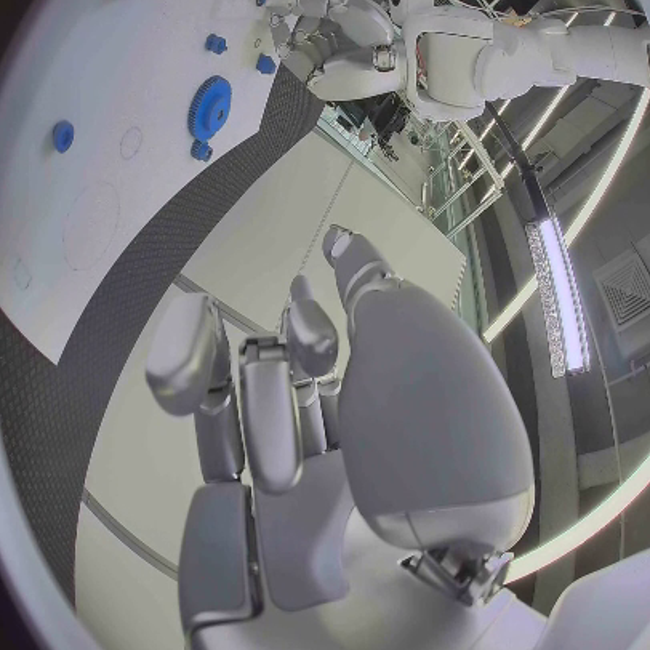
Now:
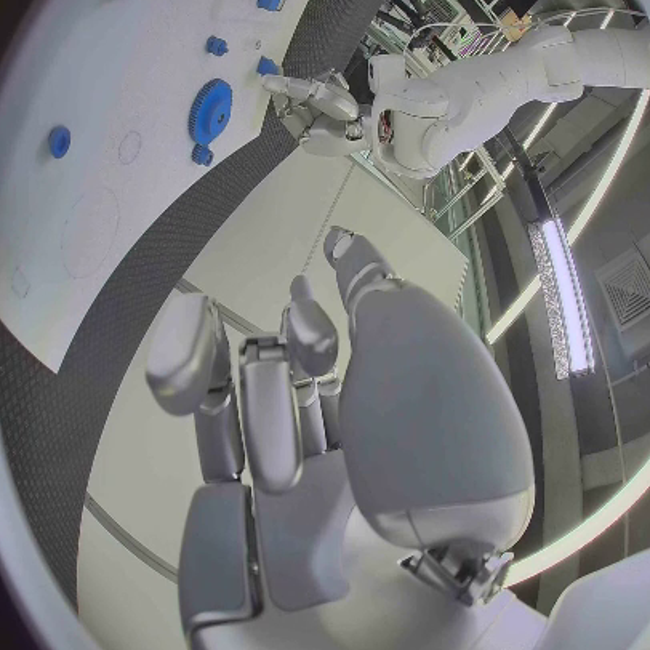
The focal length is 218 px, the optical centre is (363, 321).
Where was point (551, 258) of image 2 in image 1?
[548, 257]
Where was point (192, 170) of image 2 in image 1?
[192, 165]
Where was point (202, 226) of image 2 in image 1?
[201, 221]
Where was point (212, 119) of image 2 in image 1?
[211, 115]
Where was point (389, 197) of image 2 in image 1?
[388, 195]
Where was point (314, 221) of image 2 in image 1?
[312, 218]
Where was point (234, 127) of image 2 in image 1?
[233, 123]
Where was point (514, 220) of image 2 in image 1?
[513, 219]
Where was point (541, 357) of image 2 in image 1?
[538, 356]
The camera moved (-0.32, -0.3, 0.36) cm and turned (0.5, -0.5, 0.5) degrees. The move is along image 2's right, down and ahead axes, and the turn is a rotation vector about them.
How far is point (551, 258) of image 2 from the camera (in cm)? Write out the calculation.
In image 1: (548, 257)
Lens distortion: too large to triangulate
Estimated depth: about 48.3 cm
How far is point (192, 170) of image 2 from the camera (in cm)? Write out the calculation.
In image 1: (192, 165)
Lens distortion: too large to triangulate
Estimated depth: about 19.7 cm
